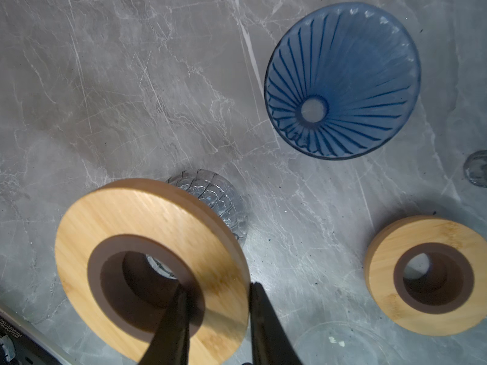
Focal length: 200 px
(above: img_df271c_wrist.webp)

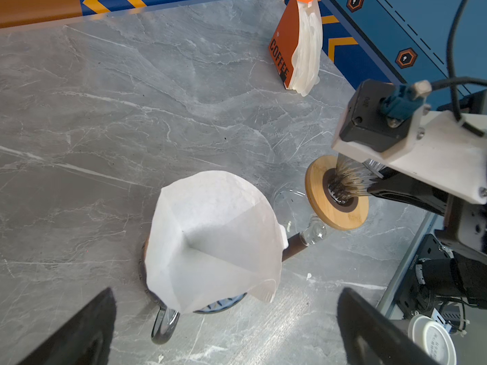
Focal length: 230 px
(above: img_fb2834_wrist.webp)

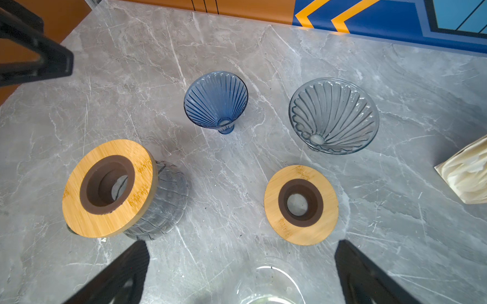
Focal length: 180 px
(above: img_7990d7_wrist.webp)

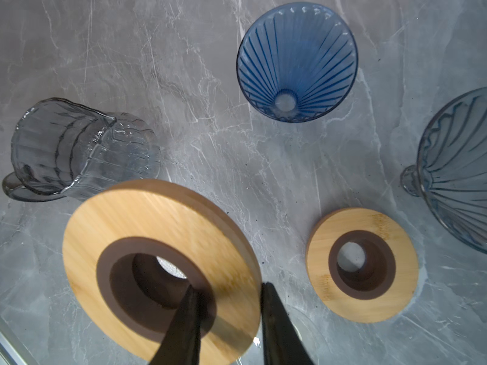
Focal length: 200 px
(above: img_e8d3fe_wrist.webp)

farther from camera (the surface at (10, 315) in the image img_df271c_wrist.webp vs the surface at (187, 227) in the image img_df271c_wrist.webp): the surface at (10, 315) in the image img_df271c_wrist.webp
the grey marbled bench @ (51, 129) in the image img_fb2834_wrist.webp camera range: 31.2 centimeters
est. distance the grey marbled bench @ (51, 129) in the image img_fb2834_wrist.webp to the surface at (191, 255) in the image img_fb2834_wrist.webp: 27.8 centimeters
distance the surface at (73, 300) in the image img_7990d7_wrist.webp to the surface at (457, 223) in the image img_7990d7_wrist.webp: 39.6 centimeters
